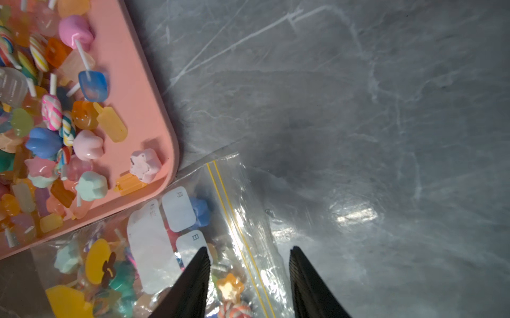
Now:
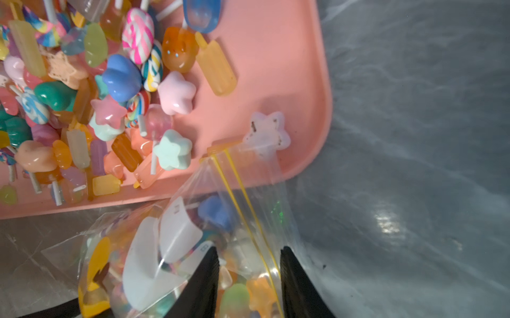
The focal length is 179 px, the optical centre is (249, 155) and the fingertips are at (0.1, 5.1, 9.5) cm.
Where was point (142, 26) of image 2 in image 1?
[51, 106]
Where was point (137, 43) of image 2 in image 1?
[49, 117]
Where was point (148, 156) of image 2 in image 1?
[76, 193]
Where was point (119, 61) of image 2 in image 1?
[37, 132]
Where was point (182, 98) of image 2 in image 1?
[90, 148]
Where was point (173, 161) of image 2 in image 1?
[90, 194]
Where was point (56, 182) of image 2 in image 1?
[8, 228]
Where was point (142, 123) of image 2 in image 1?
[64, 170]
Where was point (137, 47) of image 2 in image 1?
[49, 120]
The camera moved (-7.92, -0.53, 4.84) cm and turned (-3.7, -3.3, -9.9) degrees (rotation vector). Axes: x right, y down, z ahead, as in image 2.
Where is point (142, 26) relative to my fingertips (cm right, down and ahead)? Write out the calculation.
Same point in image 1: (51, 106)
Lens distortion: small
Without the rotation = (51, 106) rotated by (3.7, 3.3, 9.9) degrees = (80, 65)
Shift in x = 80 − 142 = -62 px
Pixels from centre = 80 − 249 = -169 px
Depth = (focal length × move right − pixels from centre × move ahead) / shift = (179 × (-7.92) − (-169) × 4.84) / (-62) = (-1417.68 − (-817.96)) / (-62) = -599.72 / (-62) = 9.7 cm
Right of the camera ≈ -5.8 cm
Down from the camera ≈ -6.5 cm
Offset = (right, down, depth) − fingertips = (-5.8, -6.5, 9.7) − (0.1, 5.1, 9.5) = (-5.9, -11.6, 0.2) cm
Would closing now pinch that exact spot? no
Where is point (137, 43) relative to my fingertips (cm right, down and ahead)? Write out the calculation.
Same point in image 1: (49, 117)
Lens distortion: small
Without the rotation = (49, 117) rotated by (3.7, 3.3, 9.9) degrees = (77, 75)
Shift in x = 77 − 137 = -60 px
Pixels from centre = 77 − 249 = -172 px
Depth = (focal length × move right − pixels from centre × move ahead) / shift = (179 × (-7.92) − (-172) × 4.84) / (-60) = (-1417.68 − (-832.48)) / (-60) = -585.2 / (-60) = 9.8 cm
Right of the camera ≈ -6.1 cm
Down from the camera ≈ -5.7 cm
Offset = (right, down, depth) − fingertips = (-6.1, -5.7, 9.8) − (0.1, 5.1, 9.5) = (-6.2, -10.8, 0.3) cm
Would closing now pinch that exact spot? no
